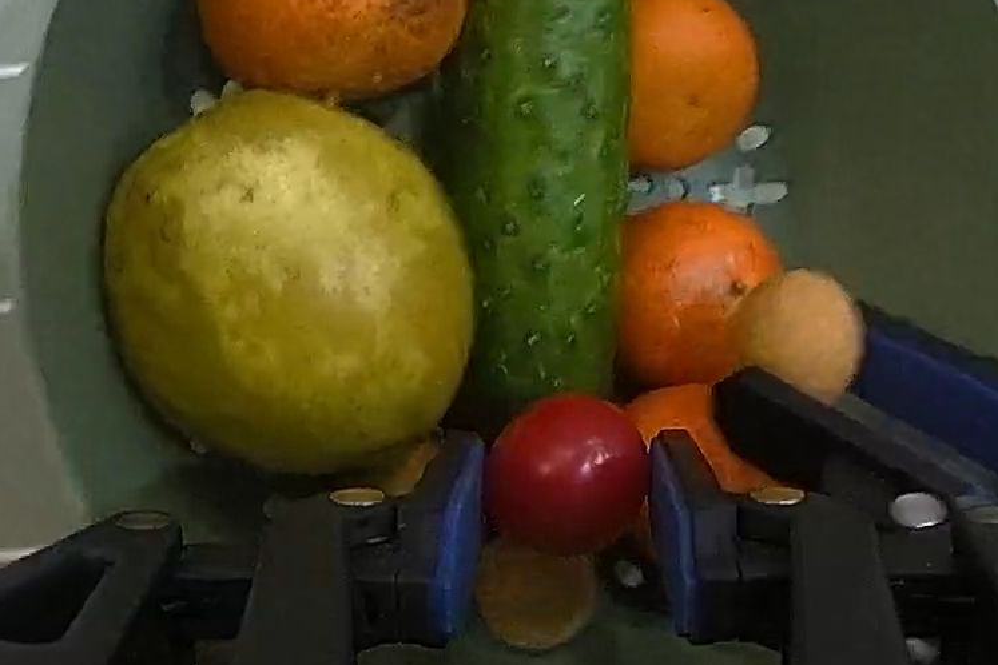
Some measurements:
To set a block down between the small red tomato at x=565, y=473 and the yellow-green pear in the image, which side of the small red tomato at x=565, y=473 should it go on, left or right? Answer in JSON. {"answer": "left"}
In image coordinates where x increases rightward, what sign, positive or negative, does the horizontal displacement from the yellow-green pear to the small red tomato at x=565, y=473 have? Answer in JSON. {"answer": "positive"}
Working up from the photo's lower edge, would the yellow-green pear be met later than the cucumber? Answer in JSON. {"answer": "no"}
To make the cucumber's bounding box enclose the small tan round fruit at x=800, y=330 as well, do you extend it on the right or left side? Answer in JSON. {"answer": "right"}
If a spotlight sweeping sideways lit the small tan round fruit at x=800, y=330 first and then the cucumber, which way was it moving, right or left? Answer in JSON. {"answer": "left"}
